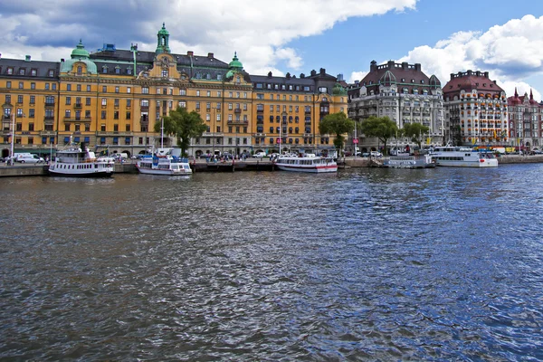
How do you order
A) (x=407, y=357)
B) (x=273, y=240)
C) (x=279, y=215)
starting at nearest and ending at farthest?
(x=407, y=357) < (x=273, y=240) < (x=279, y=215)

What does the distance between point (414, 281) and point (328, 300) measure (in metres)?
4.73

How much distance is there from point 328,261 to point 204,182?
51453mm

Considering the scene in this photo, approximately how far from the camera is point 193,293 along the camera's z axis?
1905 centimetres

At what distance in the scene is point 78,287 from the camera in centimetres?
1955

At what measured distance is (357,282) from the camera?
67.1ft

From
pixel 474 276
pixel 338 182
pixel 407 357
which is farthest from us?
pixel 338 182

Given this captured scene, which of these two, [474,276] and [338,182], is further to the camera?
[338,182]

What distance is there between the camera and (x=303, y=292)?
19156 millimetres

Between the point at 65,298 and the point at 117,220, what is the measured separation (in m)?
17.7

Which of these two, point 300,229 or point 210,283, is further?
point 300,229

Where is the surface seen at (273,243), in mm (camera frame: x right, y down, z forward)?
(133, 3711, 28000)

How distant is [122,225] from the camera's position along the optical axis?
3322 centimetres

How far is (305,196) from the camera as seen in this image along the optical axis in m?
52.8

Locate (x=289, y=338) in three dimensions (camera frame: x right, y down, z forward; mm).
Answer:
(558, 4991, 15000)

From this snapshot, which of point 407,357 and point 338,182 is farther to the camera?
point 338,182

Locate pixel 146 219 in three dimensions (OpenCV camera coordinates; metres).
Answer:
(-9.52, 2.92, 36.03)

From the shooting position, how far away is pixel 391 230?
32.2m

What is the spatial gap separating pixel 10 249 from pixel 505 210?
1498 inches

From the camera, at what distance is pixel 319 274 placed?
70.8 feet

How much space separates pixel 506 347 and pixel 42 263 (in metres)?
20.1

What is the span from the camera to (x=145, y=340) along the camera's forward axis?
14820mm

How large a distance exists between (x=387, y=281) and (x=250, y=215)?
19.2m
